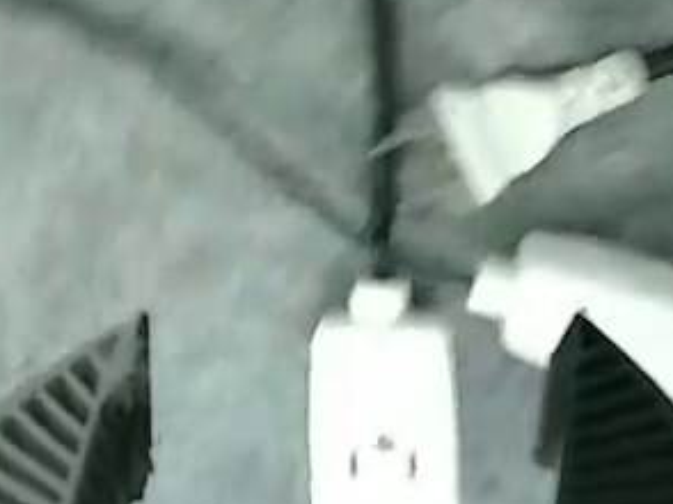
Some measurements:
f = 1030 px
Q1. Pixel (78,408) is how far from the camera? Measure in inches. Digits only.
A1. 4.2

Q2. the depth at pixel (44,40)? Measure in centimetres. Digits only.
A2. 22.0

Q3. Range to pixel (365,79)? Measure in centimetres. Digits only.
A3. 21.6

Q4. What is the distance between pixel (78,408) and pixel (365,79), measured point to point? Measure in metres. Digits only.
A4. 0.125

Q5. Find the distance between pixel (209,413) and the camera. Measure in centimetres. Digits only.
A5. 24.1

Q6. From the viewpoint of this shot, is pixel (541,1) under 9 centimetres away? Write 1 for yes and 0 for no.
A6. 0

